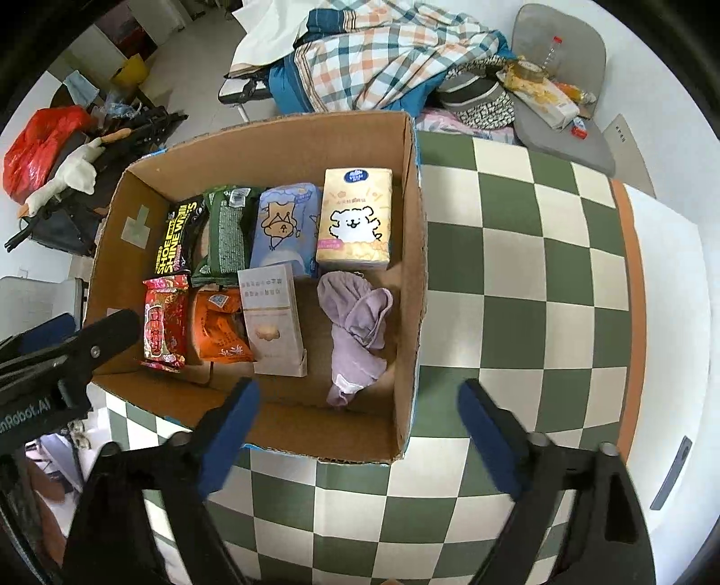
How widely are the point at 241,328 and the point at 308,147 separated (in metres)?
0.188

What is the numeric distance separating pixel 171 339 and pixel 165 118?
1.775 meters

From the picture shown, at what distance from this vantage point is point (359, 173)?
235 millimetres

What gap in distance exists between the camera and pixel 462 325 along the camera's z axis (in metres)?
0.263

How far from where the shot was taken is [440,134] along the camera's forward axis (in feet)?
0.959

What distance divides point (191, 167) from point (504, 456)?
0.351 metres

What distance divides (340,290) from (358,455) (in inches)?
5.19

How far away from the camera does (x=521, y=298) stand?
0.259m

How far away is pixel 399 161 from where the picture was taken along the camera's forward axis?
0.782ft

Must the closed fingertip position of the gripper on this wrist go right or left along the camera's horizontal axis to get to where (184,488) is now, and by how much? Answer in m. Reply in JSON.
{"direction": "left", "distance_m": 0.048}

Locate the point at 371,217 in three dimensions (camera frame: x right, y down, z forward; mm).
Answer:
(11, -75, 228)

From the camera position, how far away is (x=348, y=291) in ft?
0.754

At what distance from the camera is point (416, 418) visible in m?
0.257

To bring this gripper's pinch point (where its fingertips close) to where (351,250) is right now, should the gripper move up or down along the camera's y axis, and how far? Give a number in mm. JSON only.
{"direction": "up", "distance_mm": 82}

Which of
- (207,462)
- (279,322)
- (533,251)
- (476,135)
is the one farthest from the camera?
(476,135)

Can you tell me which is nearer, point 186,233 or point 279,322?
point 279,322

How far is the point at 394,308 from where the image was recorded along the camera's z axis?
10.34 inches

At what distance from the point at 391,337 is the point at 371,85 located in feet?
2.359

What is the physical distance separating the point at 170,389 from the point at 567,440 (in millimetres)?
453

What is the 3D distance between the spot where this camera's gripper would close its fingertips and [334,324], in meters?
0.111

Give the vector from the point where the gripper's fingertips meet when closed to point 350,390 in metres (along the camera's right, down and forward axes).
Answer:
(-0.008, 0.034, 0.092)

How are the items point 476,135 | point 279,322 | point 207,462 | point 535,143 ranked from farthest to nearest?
1. point 476,135
2. point 535,143
3. point 279,322
4. point 207,462

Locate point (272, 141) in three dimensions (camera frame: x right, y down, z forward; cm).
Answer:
(-7.9, -15.2, 21.5)

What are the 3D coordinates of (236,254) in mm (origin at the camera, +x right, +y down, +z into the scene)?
(-123, -51, 258)

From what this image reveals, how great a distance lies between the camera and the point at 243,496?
263 mm

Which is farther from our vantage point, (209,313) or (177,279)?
(177,279)

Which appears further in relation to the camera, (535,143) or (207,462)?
(535,143)
